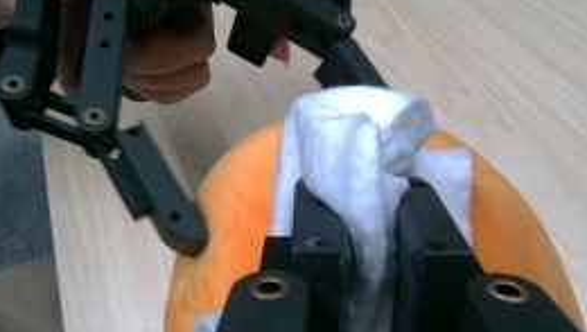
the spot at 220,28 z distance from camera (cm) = 38.7
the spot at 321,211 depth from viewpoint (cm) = 8.5
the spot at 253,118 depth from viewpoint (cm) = 31.3
